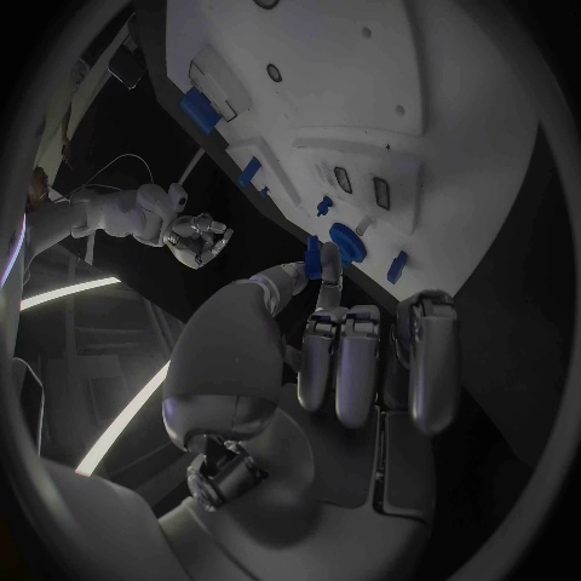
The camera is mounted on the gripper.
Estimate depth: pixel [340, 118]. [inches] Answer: Close to 2.9 in.
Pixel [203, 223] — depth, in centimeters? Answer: Its depth is about 32.0 cm.
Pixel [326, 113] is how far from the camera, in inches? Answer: About 3.0 in from the camera.
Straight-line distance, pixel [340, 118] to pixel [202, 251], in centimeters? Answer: It comes to 37.8 cm.
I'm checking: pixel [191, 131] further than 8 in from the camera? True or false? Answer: true
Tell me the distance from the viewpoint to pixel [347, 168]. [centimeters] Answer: About 10.5 cm from the camera.
